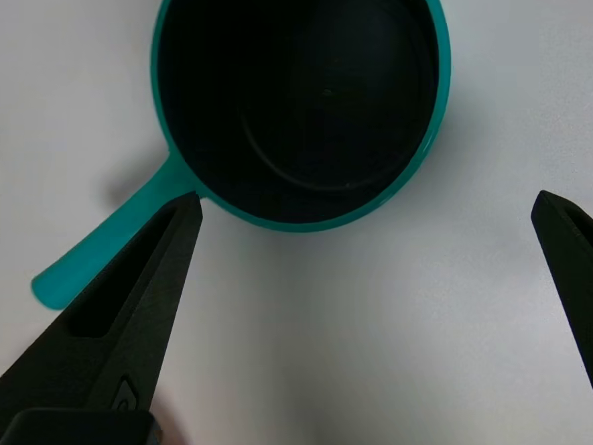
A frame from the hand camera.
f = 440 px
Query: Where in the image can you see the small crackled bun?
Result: The camera can't see the small crackled bun from here.
Query: From the viewpoint of this shot, is the spot at pixel (122,166) under 0.5 m away? Reply YES or NO.
Result: YES
